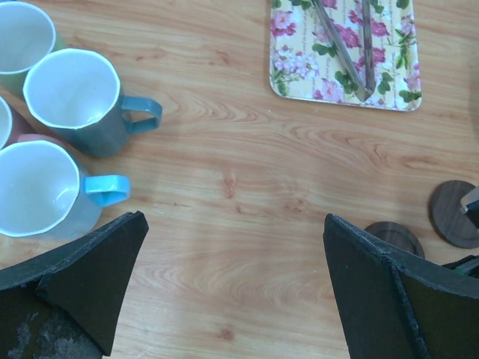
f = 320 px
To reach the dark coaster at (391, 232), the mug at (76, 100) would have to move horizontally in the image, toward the right.
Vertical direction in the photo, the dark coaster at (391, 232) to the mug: up.
